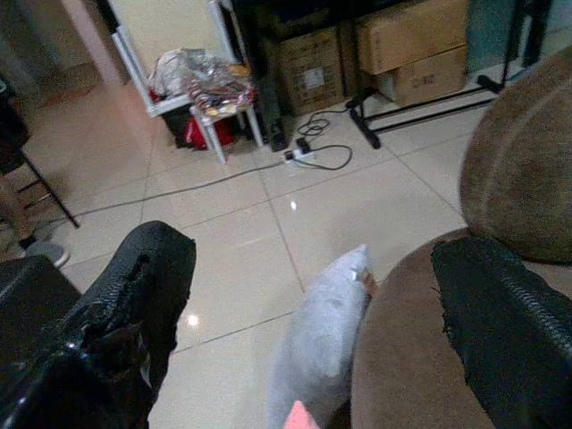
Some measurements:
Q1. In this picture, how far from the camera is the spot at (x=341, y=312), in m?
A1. ~0.581m

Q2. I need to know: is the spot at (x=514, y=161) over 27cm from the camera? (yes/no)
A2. yes

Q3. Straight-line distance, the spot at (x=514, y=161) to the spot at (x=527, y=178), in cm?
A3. ~2.8cm

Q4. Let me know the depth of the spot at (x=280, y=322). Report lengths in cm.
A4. ~102.4cm

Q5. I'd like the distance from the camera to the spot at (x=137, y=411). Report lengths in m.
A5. ~0.068m

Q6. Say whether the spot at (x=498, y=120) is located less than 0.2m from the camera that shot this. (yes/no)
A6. no

